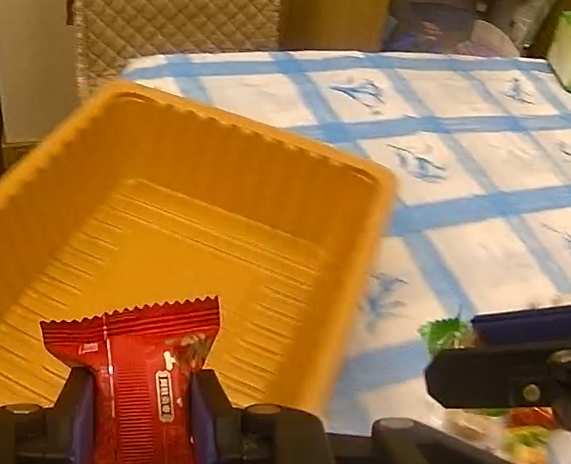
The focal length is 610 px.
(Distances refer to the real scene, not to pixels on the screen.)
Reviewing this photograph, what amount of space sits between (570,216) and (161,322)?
0.482 meters

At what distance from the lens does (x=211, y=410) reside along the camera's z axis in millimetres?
112

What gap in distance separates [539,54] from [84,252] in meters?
1.393

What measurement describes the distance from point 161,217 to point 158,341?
27.8cm

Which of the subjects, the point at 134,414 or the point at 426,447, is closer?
the point at 426,447

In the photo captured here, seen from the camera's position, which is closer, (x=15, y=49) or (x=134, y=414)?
(x=134, y=414)

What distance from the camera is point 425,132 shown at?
0.575 metres

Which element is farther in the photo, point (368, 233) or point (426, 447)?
point (368, 233)

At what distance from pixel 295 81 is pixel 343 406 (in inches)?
14.17

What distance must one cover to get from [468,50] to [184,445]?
1.348 metres

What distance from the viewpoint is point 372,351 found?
0.377 m

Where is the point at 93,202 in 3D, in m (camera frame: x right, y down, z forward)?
(-0.132, -0.021, 0.406)

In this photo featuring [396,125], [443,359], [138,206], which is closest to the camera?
[443,359]

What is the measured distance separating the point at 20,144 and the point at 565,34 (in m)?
1.330

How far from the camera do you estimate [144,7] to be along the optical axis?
3.679 feet

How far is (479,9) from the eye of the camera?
5.081 feet

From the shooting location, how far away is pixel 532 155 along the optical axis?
592 millimetres

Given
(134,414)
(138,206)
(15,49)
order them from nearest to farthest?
(134,414) < (138,206) < (15,49)

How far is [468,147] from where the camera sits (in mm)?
575

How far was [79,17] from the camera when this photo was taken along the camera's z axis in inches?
42.41

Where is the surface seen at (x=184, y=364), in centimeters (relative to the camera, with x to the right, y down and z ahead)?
(-2.5, 3.4, 15.1)

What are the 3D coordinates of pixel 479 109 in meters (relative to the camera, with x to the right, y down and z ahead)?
(0.216, -0.130, 0.637)

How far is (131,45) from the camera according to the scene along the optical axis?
1.162m
